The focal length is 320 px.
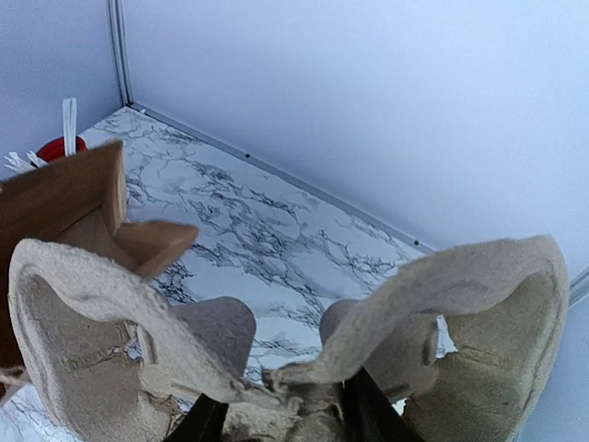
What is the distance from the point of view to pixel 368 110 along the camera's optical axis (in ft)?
1.645

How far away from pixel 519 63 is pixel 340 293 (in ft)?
1.463

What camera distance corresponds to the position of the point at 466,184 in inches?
19.04

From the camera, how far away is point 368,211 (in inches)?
25.18

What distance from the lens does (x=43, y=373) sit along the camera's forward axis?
0.268 feet

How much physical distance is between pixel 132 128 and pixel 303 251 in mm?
528

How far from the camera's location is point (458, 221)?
0.536m

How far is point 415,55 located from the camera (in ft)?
1.317

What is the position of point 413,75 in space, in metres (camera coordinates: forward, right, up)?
(0.424, 0.193, 0.216)

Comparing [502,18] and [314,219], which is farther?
[314,219]

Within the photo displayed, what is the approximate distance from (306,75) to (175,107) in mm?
391

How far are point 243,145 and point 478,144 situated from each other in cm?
49.1

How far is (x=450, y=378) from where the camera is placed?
104 mm

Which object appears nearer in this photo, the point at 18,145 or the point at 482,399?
the point at 482,399

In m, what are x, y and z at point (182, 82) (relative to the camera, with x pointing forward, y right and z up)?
(0.678, -0.247, 0.321)

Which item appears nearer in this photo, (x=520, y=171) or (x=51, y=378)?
(x=51, y=378)

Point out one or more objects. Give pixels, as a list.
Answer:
- pulp cup carrier (110,313)

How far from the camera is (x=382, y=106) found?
48.4cm
